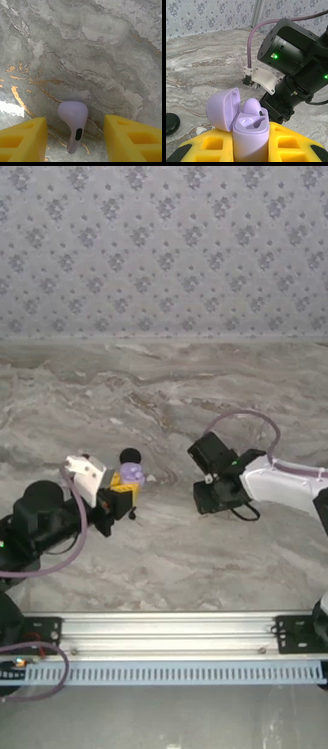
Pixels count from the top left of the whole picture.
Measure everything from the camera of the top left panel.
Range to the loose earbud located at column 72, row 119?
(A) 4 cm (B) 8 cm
(B) 8 cm
